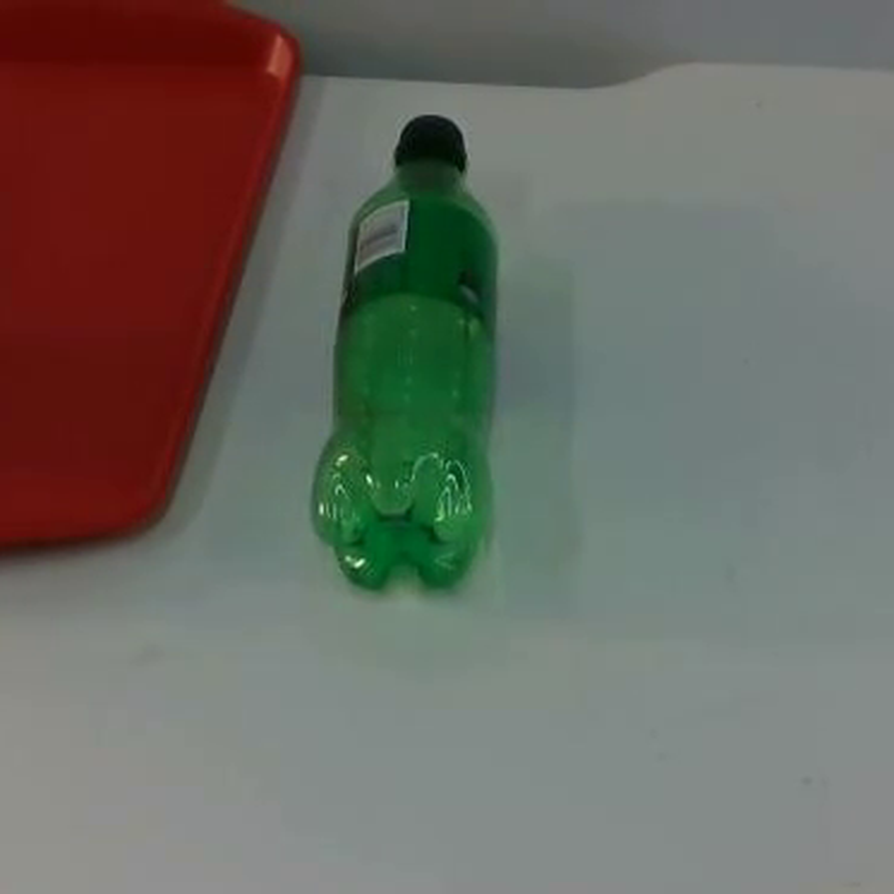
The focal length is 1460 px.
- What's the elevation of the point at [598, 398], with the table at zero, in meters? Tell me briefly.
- Its height is 0.000 m.
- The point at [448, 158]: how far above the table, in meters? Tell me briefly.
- Its height is 0.038 m.
